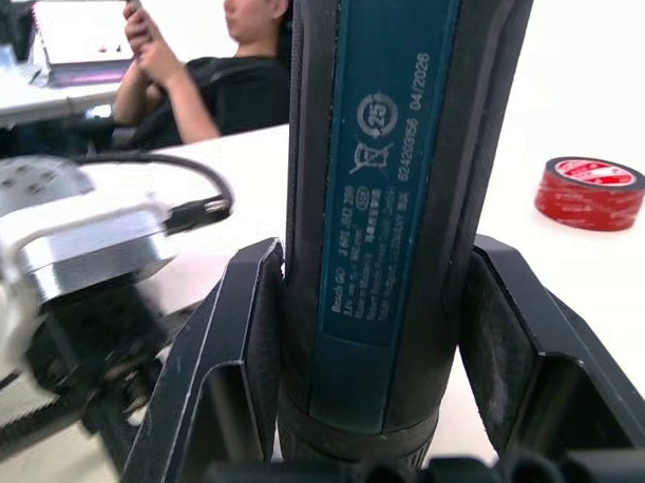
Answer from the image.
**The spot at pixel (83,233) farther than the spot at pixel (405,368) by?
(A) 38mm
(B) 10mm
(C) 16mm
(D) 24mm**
A

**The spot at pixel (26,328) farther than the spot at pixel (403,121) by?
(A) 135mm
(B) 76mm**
B

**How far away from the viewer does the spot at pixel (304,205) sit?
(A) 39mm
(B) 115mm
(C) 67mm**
C

